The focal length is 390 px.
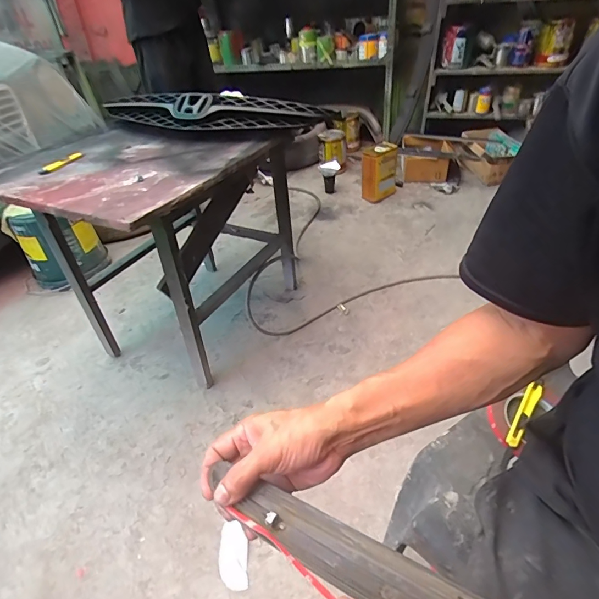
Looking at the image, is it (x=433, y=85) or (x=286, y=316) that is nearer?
(x=286, y=316)

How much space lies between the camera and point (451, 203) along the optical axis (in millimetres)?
2010

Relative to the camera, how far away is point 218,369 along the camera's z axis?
1.283m

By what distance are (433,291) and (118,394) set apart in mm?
1170

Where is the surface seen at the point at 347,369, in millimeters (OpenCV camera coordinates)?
(157, 228, 1271)

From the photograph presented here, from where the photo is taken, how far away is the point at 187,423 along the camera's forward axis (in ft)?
3.700

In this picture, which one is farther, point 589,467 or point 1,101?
point 1,101

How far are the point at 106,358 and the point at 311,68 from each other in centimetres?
185.9

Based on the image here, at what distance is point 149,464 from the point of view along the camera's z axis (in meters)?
1.041

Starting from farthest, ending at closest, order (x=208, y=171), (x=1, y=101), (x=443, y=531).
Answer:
(x=1, y=101)
(x=208, y=171)
(x=443, y=531)

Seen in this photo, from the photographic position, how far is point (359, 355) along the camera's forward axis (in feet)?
4.297

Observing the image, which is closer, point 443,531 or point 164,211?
point 443,531

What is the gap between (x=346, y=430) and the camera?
14.13 inches

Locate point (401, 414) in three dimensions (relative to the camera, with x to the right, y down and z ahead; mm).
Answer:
(97, 108, 369)

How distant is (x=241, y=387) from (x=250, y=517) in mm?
902

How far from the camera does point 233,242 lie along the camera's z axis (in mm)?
1895

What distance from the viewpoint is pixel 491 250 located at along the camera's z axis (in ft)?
1.110

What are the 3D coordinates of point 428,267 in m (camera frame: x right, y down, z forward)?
(0.544, -0.135, 1.641)

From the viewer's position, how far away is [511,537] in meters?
0.341

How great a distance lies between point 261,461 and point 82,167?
2.860ft

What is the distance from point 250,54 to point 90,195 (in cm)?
186.6

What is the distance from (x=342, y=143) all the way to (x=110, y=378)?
1.755 meters

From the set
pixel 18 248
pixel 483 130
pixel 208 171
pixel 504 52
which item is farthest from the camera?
pixel 483 130
